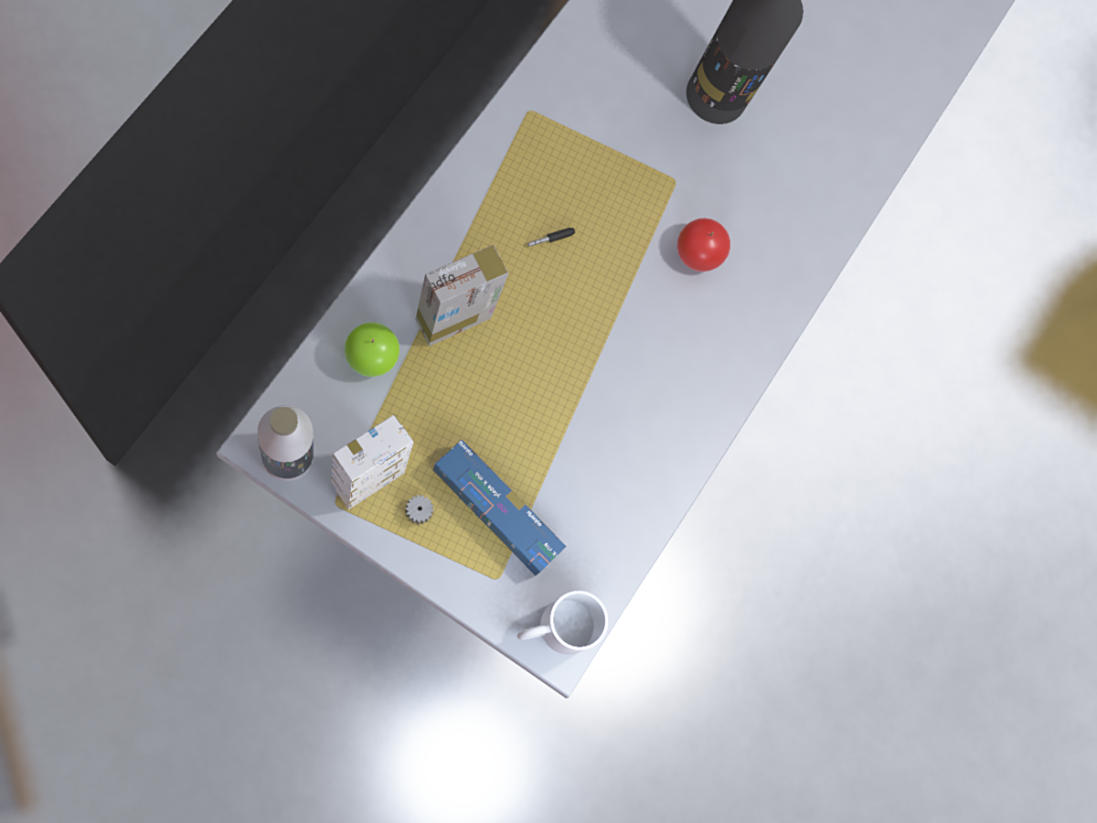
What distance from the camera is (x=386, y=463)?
153.4cm

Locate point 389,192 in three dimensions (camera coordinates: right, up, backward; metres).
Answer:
(-0.316, 0.436, -2.698)

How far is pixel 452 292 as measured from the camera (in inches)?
62.06

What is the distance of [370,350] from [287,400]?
0.419ft

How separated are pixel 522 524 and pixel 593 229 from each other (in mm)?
423

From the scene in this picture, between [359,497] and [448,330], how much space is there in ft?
0.789

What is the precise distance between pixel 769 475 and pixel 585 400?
1.015m

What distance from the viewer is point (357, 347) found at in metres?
1.661

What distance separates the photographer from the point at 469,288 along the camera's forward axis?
62.24 inches

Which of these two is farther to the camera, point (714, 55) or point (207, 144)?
point (207, 144)

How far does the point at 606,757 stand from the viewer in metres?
2.494

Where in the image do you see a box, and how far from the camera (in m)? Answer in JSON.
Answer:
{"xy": [370, 461], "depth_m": 1.508}

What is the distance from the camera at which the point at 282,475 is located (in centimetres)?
163.6

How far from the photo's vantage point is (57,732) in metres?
2.353

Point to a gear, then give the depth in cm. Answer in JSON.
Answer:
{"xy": [421, 506], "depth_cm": 166.3}

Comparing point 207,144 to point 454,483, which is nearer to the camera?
point 454,483

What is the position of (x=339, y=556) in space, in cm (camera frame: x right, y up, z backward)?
(-38.6, -26.8, -250.5)

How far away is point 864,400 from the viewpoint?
2.754 meters

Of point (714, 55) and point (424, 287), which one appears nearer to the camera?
point (424, 287)
